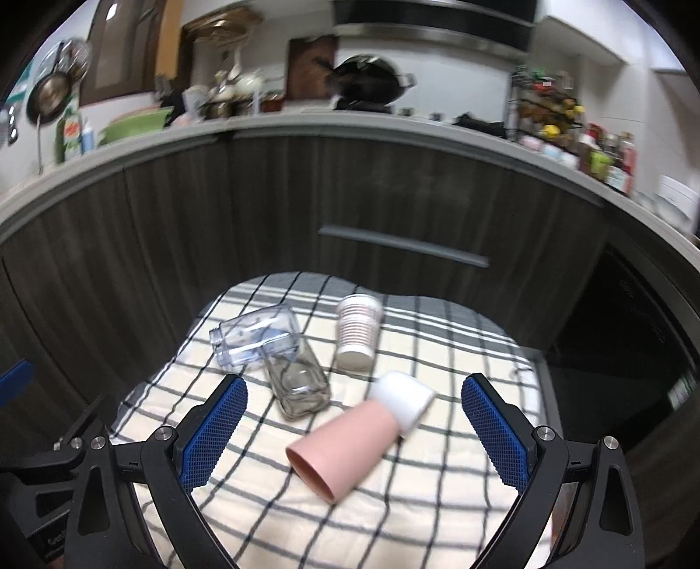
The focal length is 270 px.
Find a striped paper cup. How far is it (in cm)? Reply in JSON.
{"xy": [356, 330], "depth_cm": 36.6}
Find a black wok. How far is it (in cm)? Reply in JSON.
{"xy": [372, 81], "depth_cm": 71.1}
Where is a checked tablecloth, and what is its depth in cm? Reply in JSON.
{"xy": [437, 503], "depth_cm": 22.6}
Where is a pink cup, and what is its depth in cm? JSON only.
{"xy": [345, 446], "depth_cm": 22.5}
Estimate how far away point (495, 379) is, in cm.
37.2
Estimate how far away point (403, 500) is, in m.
0.23
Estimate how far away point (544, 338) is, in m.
0.91
